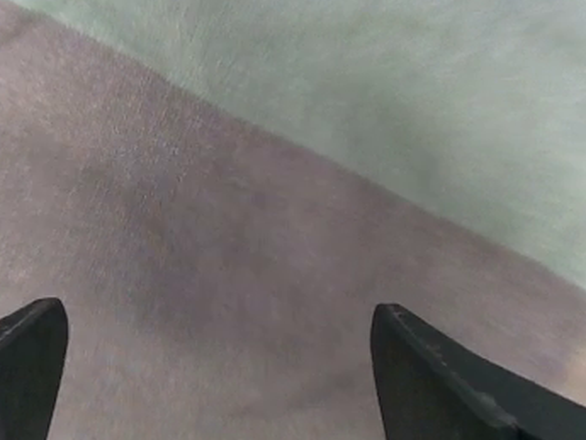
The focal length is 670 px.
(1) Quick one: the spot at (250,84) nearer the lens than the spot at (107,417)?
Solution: yes
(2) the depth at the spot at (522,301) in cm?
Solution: 18.3
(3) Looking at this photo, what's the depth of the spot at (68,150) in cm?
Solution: 17.3
